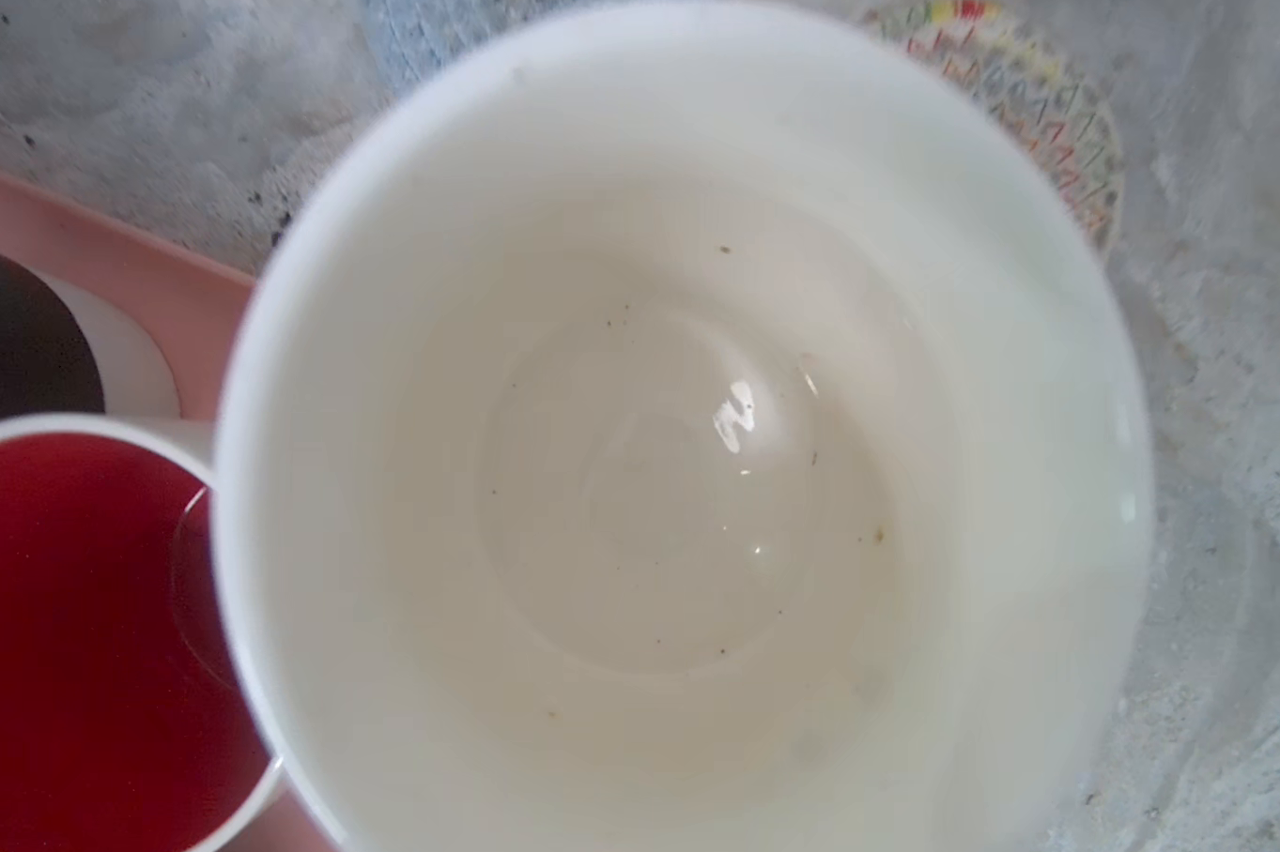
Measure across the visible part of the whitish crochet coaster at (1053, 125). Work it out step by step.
True span ≈ 8.1 cm
Edges: (922, 0), (1120, 194)
Span in pixels = √((1120 − 922)² + (194 − 0)²) = 277 px
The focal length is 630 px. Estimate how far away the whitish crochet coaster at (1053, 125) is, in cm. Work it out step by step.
Distance from the camera = focal length × true span / span in pixels = 630 × 8.1 / 277 = 18.4 cm
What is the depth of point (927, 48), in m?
0.191
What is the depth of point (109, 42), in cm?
18.6
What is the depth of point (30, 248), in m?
0.182
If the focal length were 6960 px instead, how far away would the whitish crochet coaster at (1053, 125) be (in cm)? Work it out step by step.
Distance from the camera = focal length × true span / span in pixels = 6960 × 8.1 / 277 = 203.5 cm
